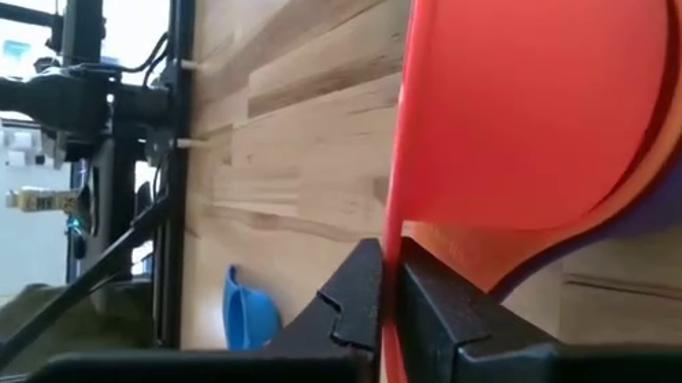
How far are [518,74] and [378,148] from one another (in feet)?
0.56

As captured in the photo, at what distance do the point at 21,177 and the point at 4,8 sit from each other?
1787 mm

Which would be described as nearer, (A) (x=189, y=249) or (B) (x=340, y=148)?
(B) (x=340, y=148)

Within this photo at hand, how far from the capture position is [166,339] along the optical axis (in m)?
0.63

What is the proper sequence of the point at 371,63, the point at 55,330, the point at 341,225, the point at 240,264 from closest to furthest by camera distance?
the point at 371,63, the point at 341,225, the point at 240,264, the point at 55,330

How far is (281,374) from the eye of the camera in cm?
3.4

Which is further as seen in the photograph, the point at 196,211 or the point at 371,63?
the point at 196,211

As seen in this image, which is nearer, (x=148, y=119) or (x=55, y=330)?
(x=148, y=119)

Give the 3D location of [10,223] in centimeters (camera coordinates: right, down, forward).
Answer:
(-197.1, 19.1, 263.4)

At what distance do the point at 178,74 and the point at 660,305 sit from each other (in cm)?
60.8

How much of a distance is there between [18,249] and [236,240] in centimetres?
287.8

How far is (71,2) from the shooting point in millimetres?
911

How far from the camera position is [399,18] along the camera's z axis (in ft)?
0.80

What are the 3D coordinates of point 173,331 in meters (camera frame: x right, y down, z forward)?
(-0.237, 0.198, 0.629)

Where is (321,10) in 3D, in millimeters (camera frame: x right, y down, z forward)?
(-14, -132, 318)

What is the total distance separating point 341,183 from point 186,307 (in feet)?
1.35

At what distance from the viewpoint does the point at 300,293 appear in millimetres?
331

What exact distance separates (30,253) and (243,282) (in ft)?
9.49

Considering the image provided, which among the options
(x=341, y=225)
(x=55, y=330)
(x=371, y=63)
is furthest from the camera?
(x=55, y=330)

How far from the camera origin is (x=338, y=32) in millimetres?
297

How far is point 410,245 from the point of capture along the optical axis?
0.321 feet

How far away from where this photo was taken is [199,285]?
0.56 m

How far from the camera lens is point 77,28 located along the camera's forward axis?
3.000ft
